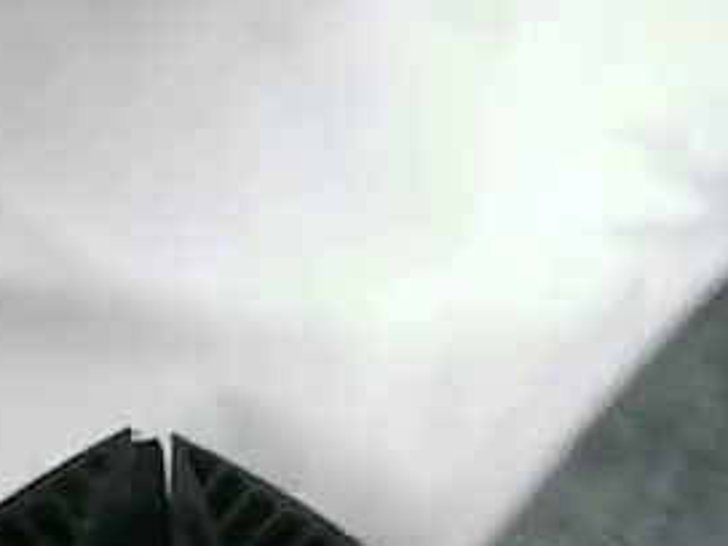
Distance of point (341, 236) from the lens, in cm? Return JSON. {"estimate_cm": 17.1}
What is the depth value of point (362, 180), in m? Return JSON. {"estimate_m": 0.168}
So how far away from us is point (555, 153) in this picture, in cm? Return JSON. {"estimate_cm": 17.1}
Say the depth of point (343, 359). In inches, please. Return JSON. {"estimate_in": 7.0}
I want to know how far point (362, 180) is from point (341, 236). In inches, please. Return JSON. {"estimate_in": 0.3}
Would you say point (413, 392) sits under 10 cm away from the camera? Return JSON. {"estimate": false}
